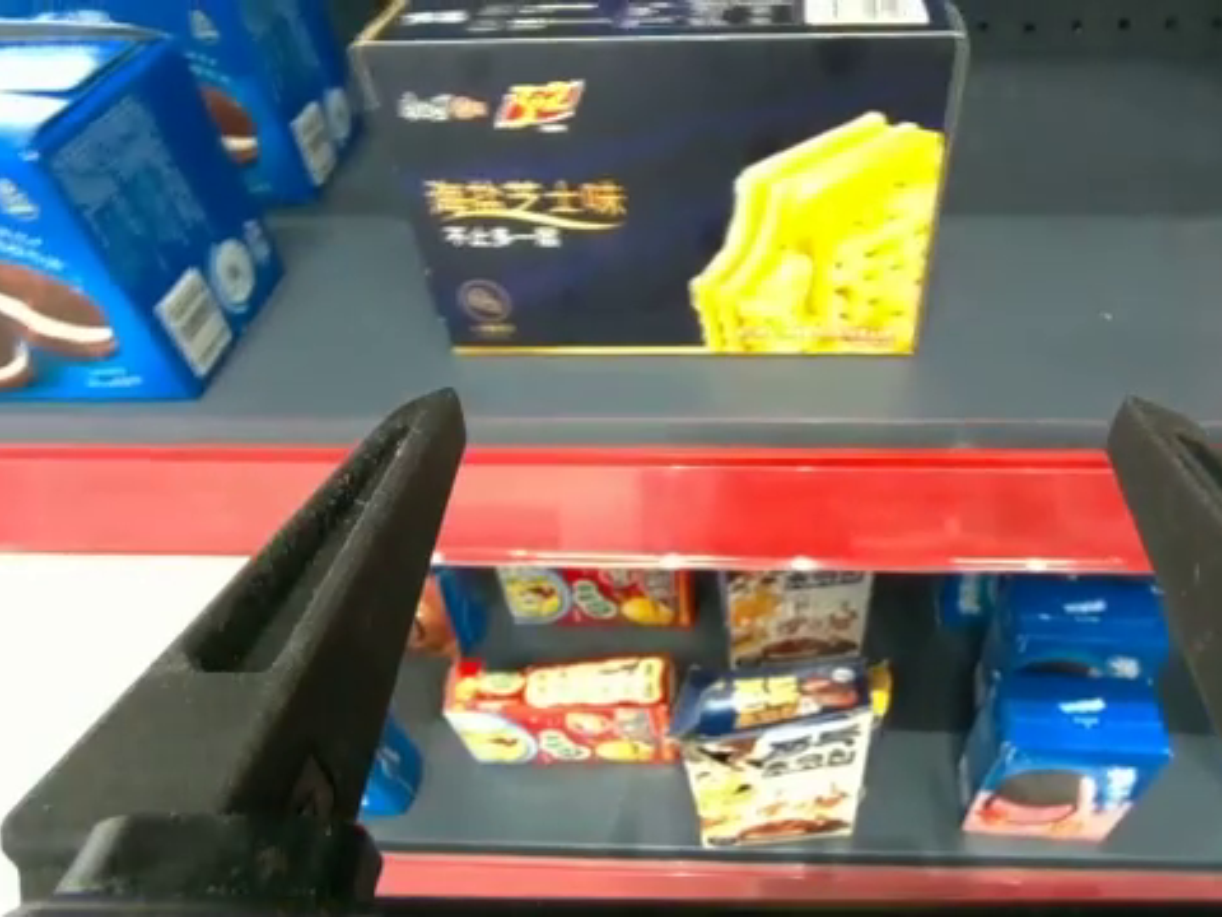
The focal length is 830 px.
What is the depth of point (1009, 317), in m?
0.291
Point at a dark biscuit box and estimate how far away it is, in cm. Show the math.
Position in the image: (668, 166)
Endpoints: (403, 177), (943, 177)
Size in the image = 943 - 403 = 540 px
True size: about 15.7 cm
Distance from the camera = focal length * true size / size in the image = 830 * 15.7 / 540 = 24.1 cm
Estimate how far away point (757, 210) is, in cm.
24.5
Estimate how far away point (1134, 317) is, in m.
0.291
